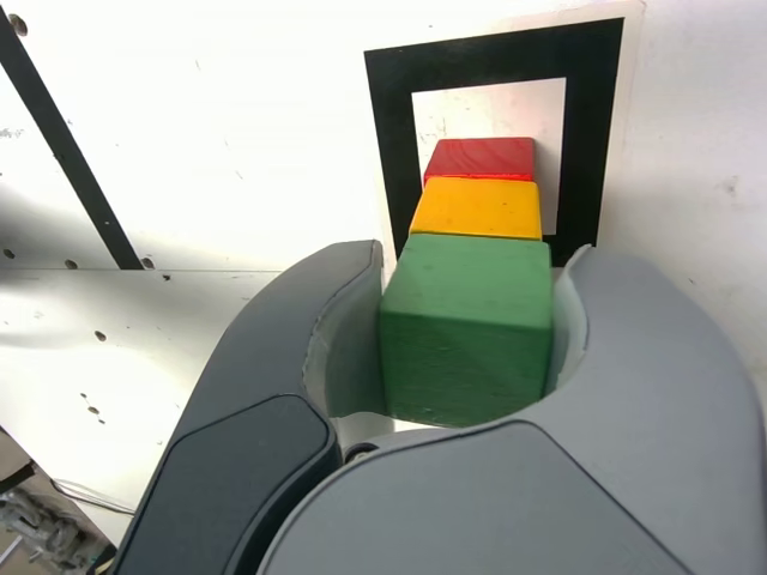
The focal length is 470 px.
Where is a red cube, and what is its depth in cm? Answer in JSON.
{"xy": [482, 159], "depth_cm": 17.9}
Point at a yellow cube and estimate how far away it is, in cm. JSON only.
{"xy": [477, 206], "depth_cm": 14.5}
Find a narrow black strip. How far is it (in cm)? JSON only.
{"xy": [60, 157], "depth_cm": 26.3}
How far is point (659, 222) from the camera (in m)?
0.20
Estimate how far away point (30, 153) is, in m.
0.27
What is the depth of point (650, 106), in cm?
17.9
